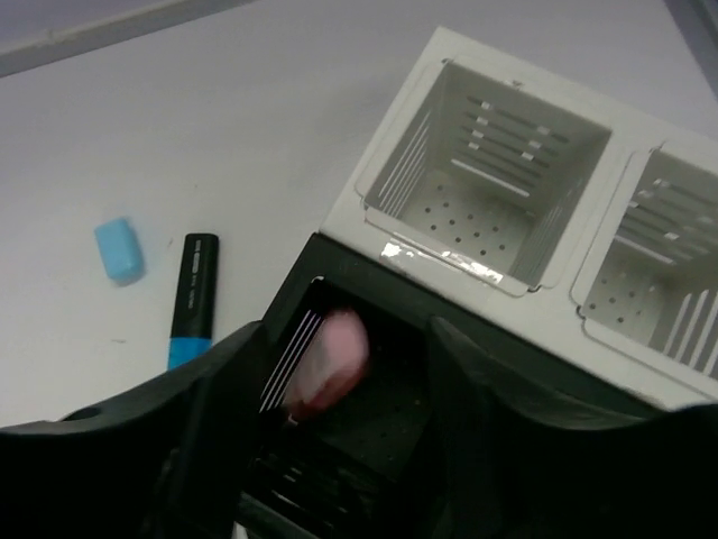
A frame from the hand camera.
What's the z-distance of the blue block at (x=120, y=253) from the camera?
Its depth is about 29.9 cm.
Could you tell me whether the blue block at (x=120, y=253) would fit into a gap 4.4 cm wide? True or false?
true
